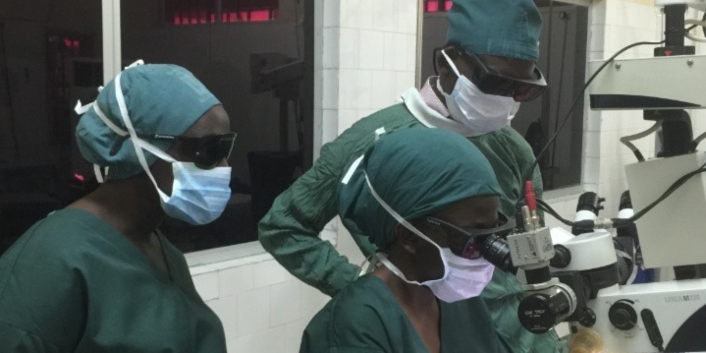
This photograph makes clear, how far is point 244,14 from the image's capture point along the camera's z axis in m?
2.77

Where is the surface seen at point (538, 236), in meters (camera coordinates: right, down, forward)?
(0.29, 0.09, 1.18)

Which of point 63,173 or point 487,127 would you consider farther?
point 63,173

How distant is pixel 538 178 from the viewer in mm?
2126

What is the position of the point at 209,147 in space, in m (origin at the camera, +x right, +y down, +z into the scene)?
(-0.25, -0.05, 1.31)

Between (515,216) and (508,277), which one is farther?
(508,277)

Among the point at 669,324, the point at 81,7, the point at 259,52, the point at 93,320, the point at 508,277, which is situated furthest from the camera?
the point at 259,52

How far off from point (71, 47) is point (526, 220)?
1539mm

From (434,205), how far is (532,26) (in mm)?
785

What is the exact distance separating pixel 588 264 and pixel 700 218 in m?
0.29

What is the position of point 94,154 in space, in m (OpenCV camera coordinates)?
(-0.43, -0.04, 1.29)

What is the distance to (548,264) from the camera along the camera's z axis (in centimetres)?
129

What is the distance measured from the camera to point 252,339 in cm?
266

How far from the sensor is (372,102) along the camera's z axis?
2.91 metres

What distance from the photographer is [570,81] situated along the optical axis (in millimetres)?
4363

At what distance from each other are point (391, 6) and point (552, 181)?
186 cm

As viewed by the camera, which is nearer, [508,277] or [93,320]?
[93,320]

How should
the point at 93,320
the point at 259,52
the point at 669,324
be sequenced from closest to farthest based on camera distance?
1. the point at 93,320
2. the point at 669,324
3. the point at 259,52

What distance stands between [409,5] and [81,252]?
6.78ft

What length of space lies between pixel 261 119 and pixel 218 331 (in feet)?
4.96

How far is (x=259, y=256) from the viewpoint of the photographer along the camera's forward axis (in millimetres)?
2691

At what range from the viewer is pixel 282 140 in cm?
286

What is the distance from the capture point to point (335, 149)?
1846 millimetres
